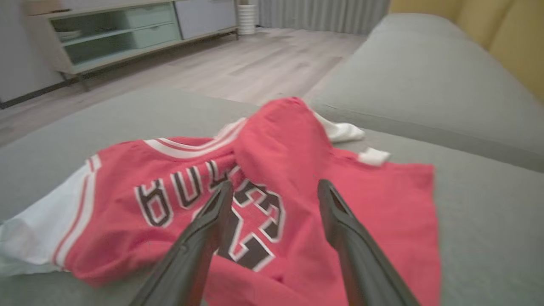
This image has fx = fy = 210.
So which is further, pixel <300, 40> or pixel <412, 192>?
pixel <300, 40>

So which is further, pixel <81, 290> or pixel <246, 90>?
pixel <246, 90>

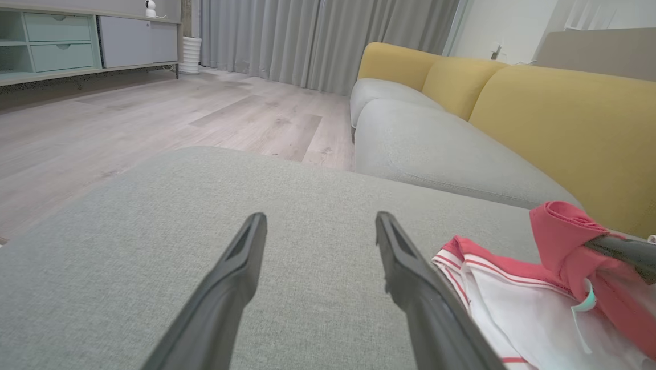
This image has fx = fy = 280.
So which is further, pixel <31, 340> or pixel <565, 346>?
pixel <565, 346>

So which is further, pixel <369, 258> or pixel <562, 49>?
pixel <562, 49>

